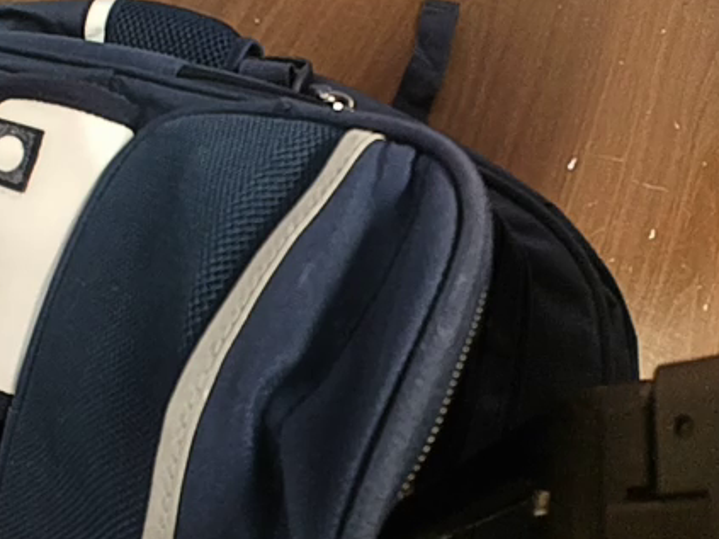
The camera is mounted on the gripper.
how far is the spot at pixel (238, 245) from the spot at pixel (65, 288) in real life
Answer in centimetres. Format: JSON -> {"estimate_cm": 9.2}
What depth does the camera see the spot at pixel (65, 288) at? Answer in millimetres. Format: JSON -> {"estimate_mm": 183}
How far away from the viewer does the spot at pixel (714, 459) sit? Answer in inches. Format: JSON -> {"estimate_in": 2.6}
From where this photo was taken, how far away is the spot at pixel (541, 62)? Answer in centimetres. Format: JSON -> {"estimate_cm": 35.3}
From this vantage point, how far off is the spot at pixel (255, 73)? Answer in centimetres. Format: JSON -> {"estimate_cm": 22.9}
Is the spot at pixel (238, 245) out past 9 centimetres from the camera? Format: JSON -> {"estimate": true}
